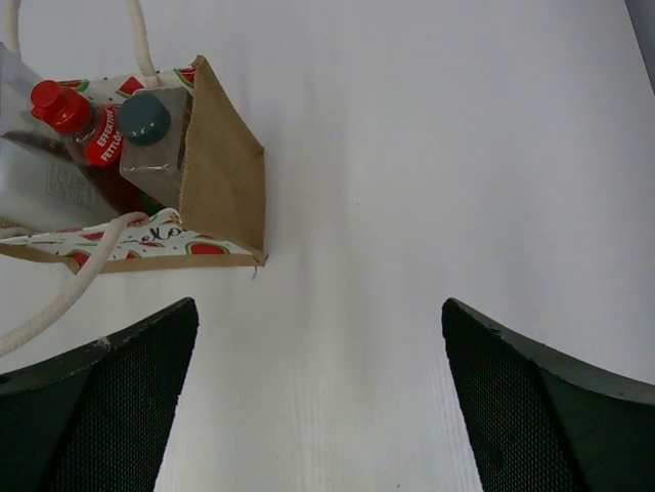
The surface at (292, 58) is further than the surface at (285, 368) by how much?
a) 9 cm b) 18 cm
Answer:
a
From the camera, how far is the surface at (269, 200)?
a) 5 cm b) 44 cm c) 11 cm d) 22 cm
Answer:
b
Give the depth of the surface at (349, 355) relative to the camera.
a) 39 cm b) 20 cm
Answer:
a
How far is the surface at (424, 427) from me, looking through this camera?
a) 36 cm b) 23 cm c) 90 cm d) 57 cm
Answer:
a
The surface at (549, 297) — depth?
a) 76 cm b) 38 cm
Answer:
b
